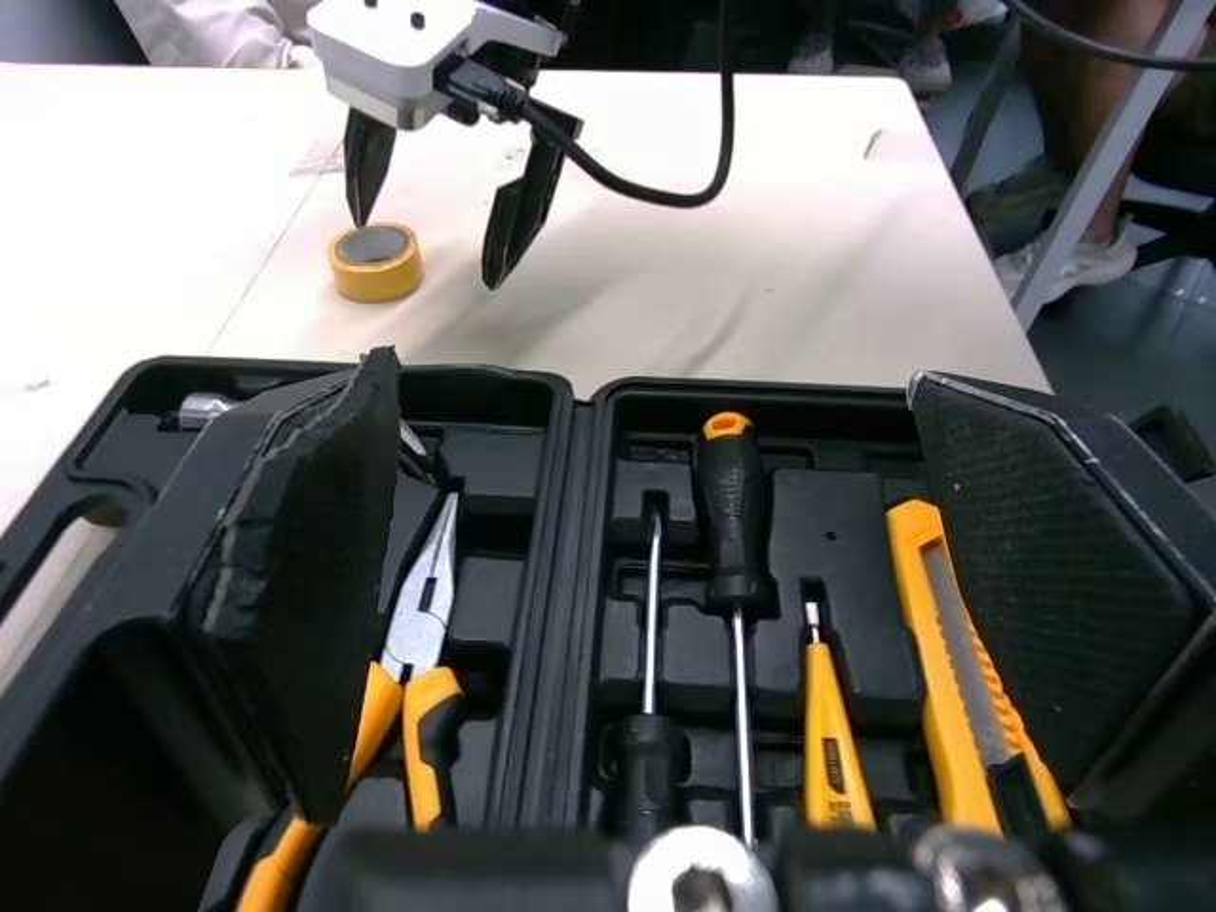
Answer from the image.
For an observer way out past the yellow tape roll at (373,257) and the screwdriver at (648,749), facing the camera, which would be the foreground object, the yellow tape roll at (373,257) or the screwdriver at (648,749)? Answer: the yellow tape roll
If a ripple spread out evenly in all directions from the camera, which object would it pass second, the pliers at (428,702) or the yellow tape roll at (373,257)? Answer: the yellow tape roll
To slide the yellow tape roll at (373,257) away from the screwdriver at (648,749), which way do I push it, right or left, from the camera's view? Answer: left
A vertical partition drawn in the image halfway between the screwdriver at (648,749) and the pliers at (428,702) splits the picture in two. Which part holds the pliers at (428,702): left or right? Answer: left
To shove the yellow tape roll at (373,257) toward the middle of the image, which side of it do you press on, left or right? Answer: left
